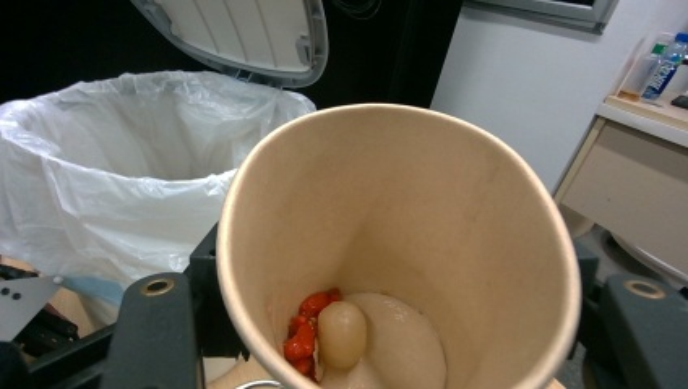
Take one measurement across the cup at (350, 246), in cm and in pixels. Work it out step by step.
Actual span ≈ 7.1 cm
Opposite edges: (218, 246), (571, 246)
Span in the image = 571 − 218 = 353 px
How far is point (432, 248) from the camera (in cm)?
12.8
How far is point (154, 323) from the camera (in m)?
0.06
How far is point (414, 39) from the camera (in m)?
1.39
